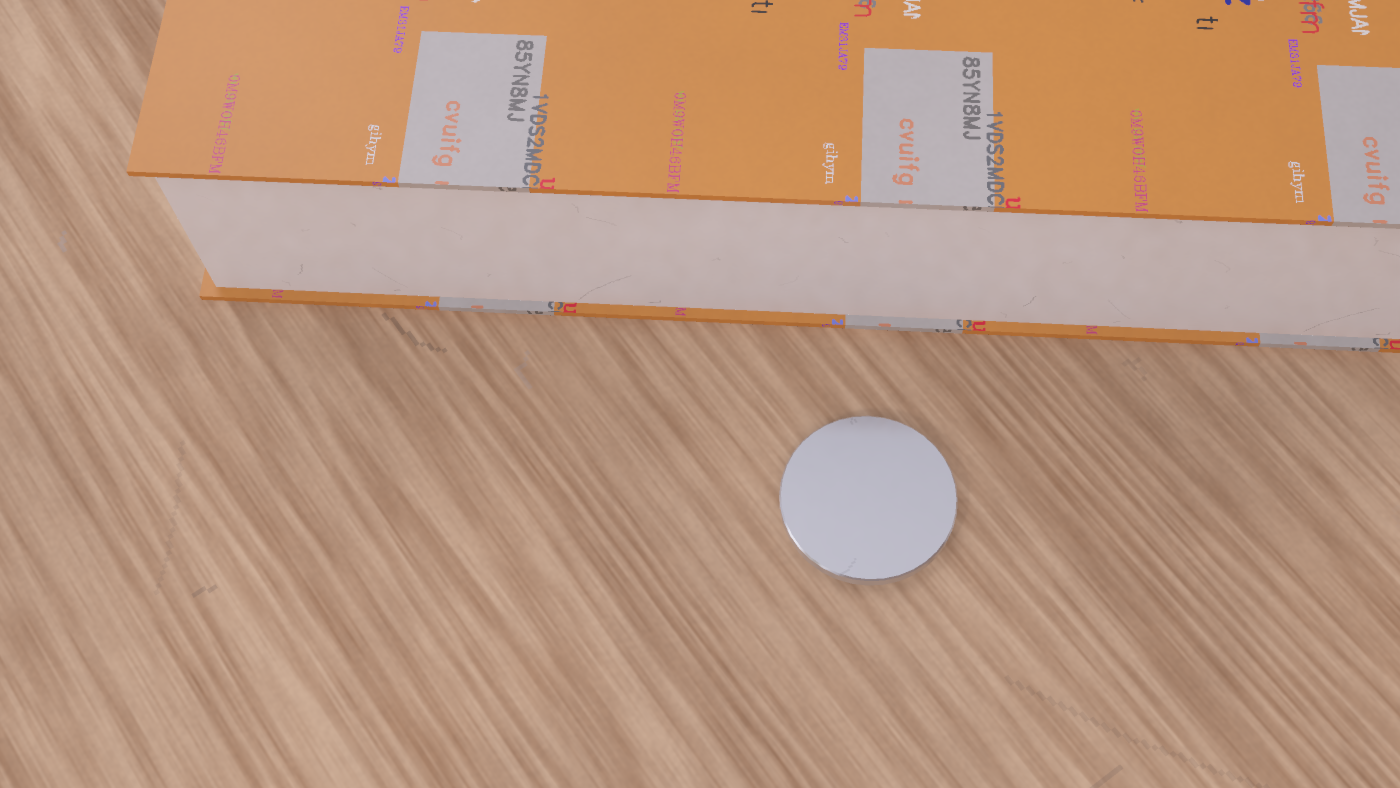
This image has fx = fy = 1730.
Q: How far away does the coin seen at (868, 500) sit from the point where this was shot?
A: around 8.4 inches
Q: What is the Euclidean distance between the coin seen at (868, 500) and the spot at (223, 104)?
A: around 3.6 inches
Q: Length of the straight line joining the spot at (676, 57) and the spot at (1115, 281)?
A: around 2.4 inches
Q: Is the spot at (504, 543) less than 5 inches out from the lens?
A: nope
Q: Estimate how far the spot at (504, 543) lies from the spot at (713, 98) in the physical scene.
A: around 2.4 inches
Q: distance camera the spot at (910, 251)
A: around 8.3 inches
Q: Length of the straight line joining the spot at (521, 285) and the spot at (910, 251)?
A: around 2.0 inches
